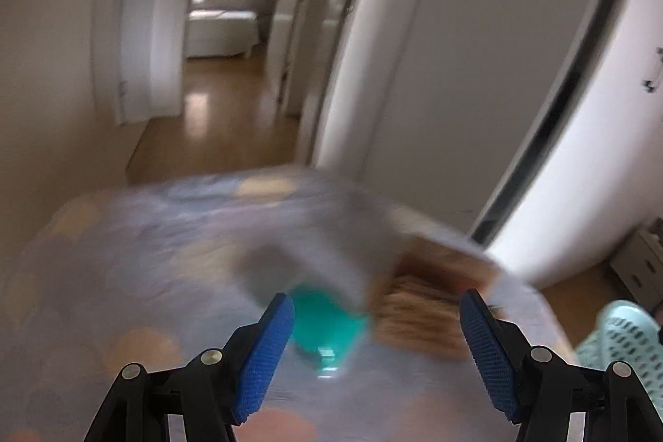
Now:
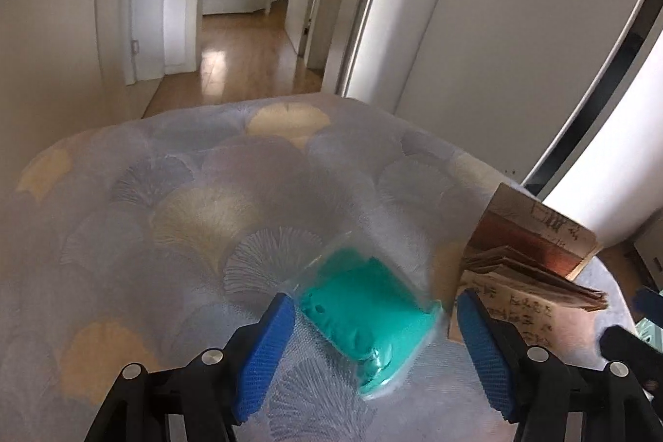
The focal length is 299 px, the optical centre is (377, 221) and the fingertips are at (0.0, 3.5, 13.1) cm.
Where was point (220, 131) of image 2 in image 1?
[216, 197]
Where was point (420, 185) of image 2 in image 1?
[362, 235]
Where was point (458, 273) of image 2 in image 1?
[380, 297]
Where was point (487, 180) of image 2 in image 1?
[413, 228]
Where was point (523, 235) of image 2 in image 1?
[428, 269]
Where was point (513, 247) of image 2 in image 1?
[420, 278]
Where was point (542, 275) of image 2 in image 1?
[447, 298]
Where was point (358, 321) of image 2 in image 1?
[320, 337]
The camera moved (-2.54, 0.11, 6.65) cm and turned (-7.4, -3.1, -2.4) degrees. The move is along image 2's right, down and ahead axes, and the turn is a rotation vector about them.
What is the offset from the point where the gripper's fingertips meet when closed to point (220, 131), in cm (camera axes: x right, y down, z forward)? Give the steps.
In image 1: (216, 197)
Lens distortion: too large to triangulate
Estimated depth ≈ 16.3 cm
Right of the camera ≈ -9.9 cm
Down from the camera ≈ -5.6 cm
Offset = (right, down, depth) − fingertips = (-9.9, -5.6, 16.3) − (0.0, 3.5, 13.1) = (-9.9, -9.1, 3.2) cm
Is that point where the fingertips would close? no
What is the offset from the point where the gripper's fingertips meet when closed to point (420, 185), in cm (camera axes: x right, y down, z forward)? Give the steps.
In image 1: (362, 235)
Lens distortion: small
Without the rotation = (362, 235) rotated by (7.4, 3.1, 2.4) degrees = (378, 196)
Disparity in x = 378 − 420 = -42 px
Pixels from centre = 378 − 377 = 1 px
Depth = (focal length × move right − pixels from centre × move ahead) / disparity = (299 × (-2.54) − 1 × 6.65) / (-42) = (-759.46 − 6.65) / (-42) = -766.11 / (-42) = 18.2 cm
Right of the camera = (x − centre x) × depth / focal length = (420 − 377) × 18.2 / 299 = 2.6 cm
Down from the camera = (y − centre y) × depth / focal length = (185 − 221) × 18.2 / 299 = -2.2 cm
Offset = (right, down, depth) − fingertips = (2.6, -2.2, 18.2) − (0.0, 3.5, 13.1) = (2.6, -5.7, 5.1) cm
Is that point where the fingertips would close? no
